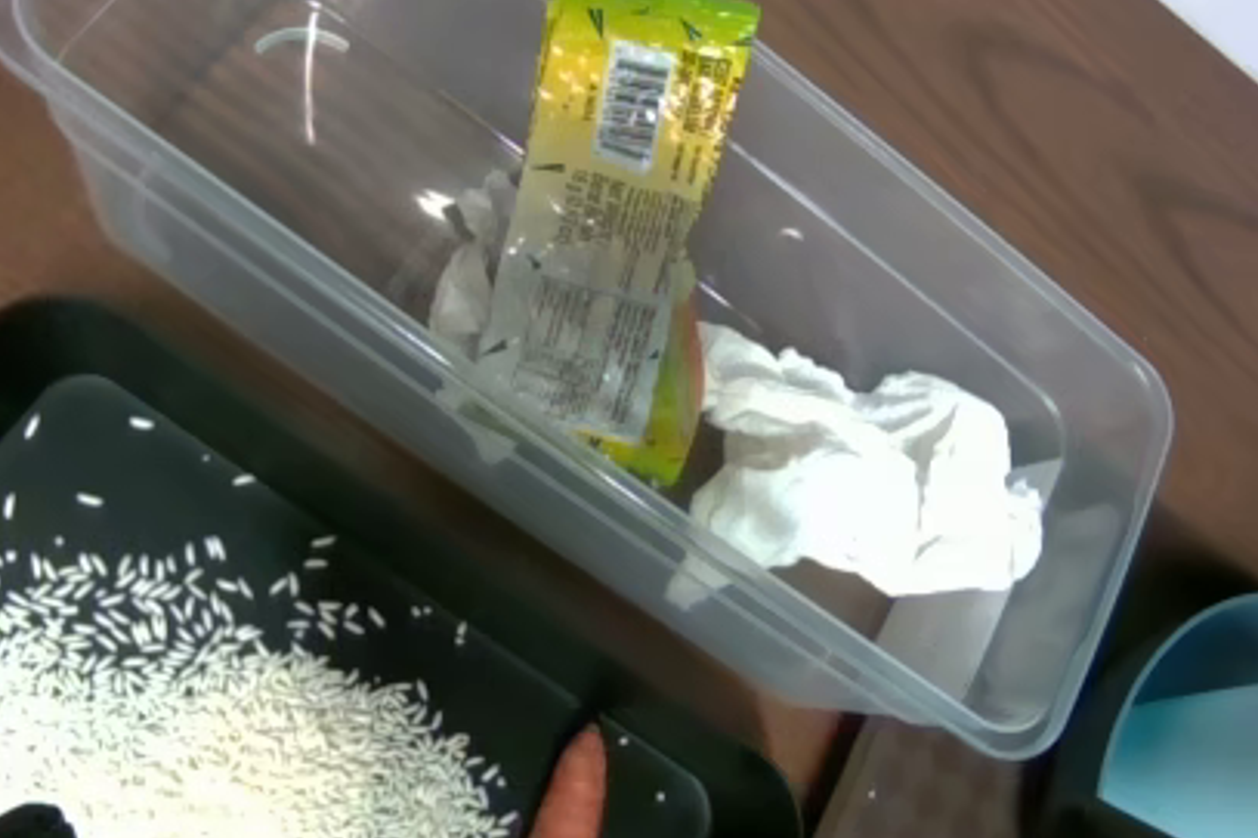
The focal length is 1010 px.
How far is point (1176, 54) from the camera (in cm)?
47.5
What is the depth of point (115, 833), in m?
0.275
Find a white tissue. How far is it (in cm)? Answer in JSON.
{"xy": [860, 483], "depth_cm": 30.6}
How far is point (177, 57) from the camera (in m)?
0.306
